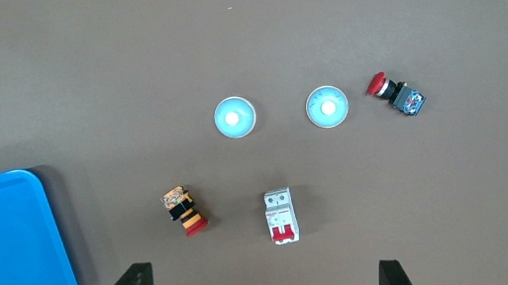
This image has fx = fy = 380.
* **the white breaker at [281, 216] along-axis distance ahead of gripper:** 374 mm
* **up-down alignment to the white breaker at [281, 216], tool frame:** down by 109 mm
